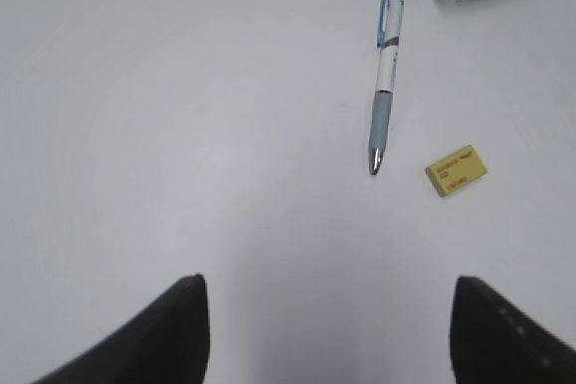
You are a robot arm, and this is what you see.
Find the blue pen. Give the pixel, then the depth in cm. column 385, row 64, 32 centimeters
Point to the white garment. The camera can't see the white garment from here.
Locate the yellow eraser with one point. column 457, row 168
